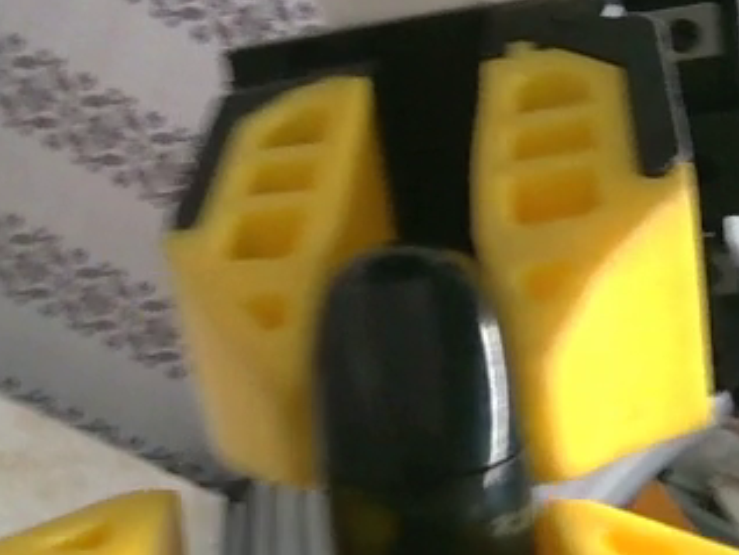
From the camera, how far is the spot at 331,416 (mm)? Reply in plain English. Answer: The spot at 331,416 lies at roughly 91 millimeters from the camera.
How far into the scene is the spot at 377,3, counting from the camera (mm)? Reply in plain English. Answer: The camera is separated from the spot at 377,3 by 167 millimeters.
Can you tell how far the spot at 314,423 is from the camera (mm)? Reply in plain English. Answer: Along the camera's viewing axis, the spot at 314,423 is 94 millimeters out.
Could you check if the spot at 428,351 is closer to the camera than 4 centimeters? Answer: nope
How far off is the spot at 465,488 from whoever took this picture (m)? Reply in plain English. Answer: Relative to the camera, the spot at 465,488 sits at a depth of 0.084 meters.
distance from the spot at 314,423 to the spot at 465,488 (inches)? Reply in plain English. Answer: Measured in 3D, the distance from the spot at 314,423 to the spot at 465,488 is 0.7 inches.
